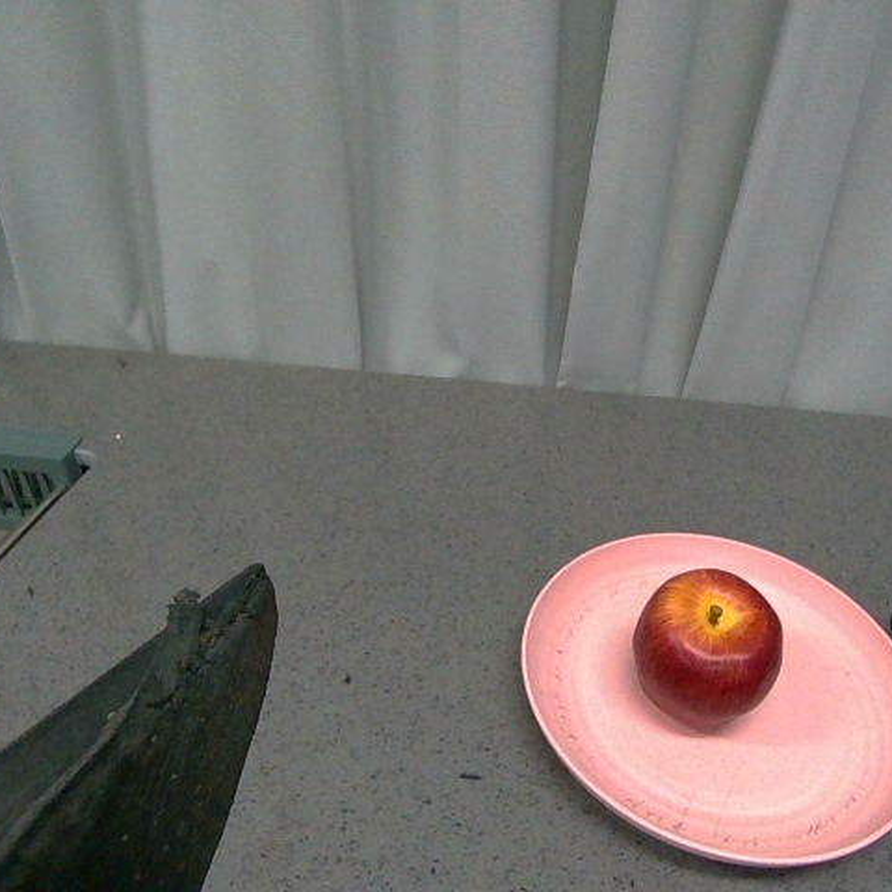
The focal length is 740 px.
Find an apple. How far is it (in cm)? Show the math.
Position in the image: (707, 642)
Opposite edges: (653, 701), (760, 593)
Size in pixels = sqrt((760 - 653)**2 + (701 - 593)**2) = 152 px
Physical size ~ 8.1 cm
Distance = focal length * physical size / size in pixels = 740 * 8.1 / 152 = 39.4 cm
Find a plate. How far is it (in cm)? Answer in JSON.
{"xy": [805, 779], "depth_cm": 39.0}
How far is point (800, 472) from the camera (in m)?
0.646
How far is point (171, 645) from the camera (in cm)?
7.9
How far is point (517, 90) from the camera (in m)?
0.594
